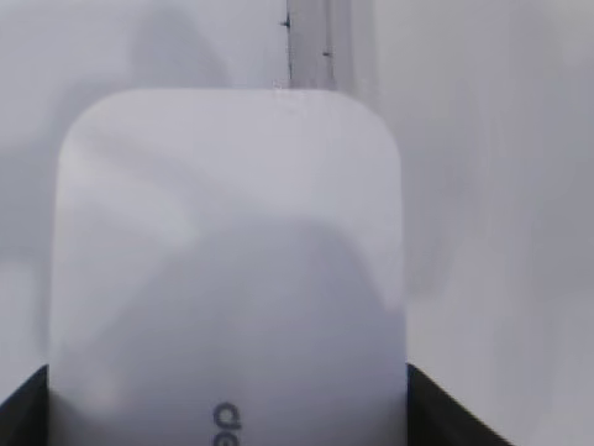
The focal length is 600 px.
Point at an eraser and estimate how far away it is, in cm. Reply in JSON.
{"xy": [227, 247], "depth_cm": 10.3}
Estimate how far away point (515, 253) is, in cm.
17.7
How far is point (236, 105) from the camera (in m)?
0.10
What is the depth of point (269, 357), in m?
0.10
